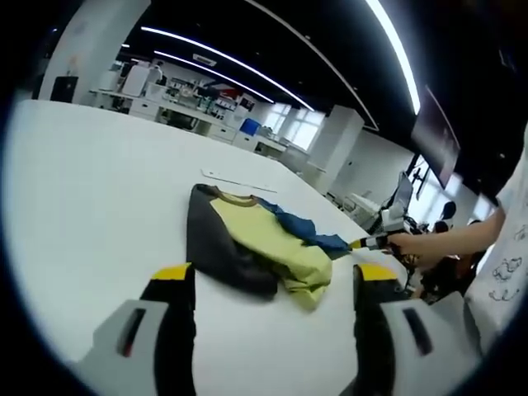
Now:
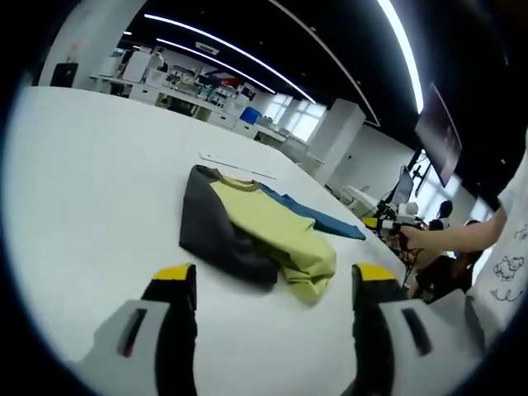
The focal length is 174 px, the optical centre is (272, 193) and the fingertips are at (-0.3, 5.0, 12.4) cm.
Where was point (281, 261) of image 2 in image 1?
[281, 274]
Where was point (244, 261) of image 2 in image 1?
[247, 276]
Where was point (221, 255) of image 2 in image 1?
[225, 271]
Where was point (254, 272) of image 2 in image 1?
[256, 285]
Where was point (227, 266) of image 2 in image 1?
[230, 279]
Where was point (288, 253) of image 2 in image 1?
[286, 266]
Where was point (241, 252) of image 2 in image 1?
[243, 268]
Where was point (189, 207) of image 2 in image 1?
[192, 226]
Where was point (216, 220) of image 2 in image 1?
[218, 238]
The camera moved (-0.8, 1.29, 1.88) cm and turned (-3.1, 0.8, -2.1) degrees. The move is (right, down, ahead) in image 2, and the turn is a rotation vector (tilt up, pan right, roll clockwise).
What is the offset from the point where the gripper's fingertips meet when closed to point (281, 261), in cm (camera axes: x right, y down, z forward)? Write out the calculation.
In image 1: (281, 274)
Lens distortion: small
With the camera's turn undone = (281, 274) rotated by (3.1, -0.8, 2.1) degrees = (276, 263)
Disparity in x = 276 - 281 = -5 px, too small to triangulate
Depth by eye ≈ 23.5 cm
Right of the camera ≈ 1.4 cm
Down from the camera ≈ 9.8 cm
From the fingertips = (right, down, depth) - fingertips = (1.4, 9.8, 23.5) - (-0.3, 5.0, 12.4) = (1.7, 4.8, 11.1) cm
Between the fingers? no
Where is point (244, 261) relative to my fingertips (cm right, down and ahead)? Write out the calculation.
In image 1: (247, 276)
Lens distortion: small
With the camera's turn undone = (247, 276) rotated by (3.1, -0.8, 2.1) degrees = (242, 264)
Disparity in y = 264 - 261 = 3 px, too small to triangulate
Depth by eye ≈ 18.6 cm
Right of the camera ≈ -3.1 cm
Down from the camera ≈ 7.9 cm
From the fingertips = (right, down, depth) - fingertips = (-3.1, 7.9, 18.6) - (-0.3, 5.0, 12.4) = (-2.8, 2.9, 6.2) cm
Between the fingers? no
